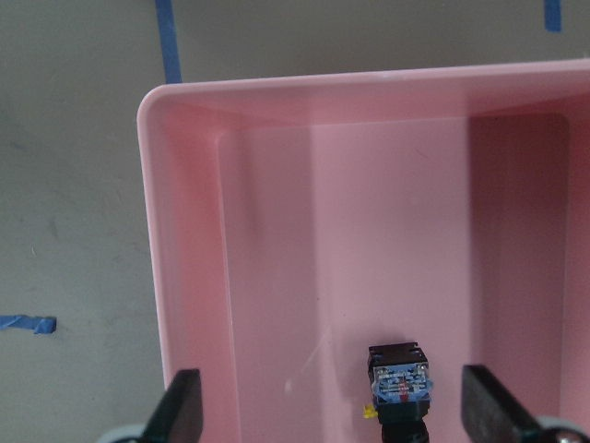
- Which is the closer of the two, the spot at (136, 391) or the spot at (429, 77)?
= spot at (429, 77)
- How far does the spot at (266, 424) lie from the point of view of this shot? (in centimetres) Leave out the unit.
= 28.7
- What's the distance from my viewpoint to the spot at (124, 130)? (in centimetres) Leave out the unit.
= 26.9
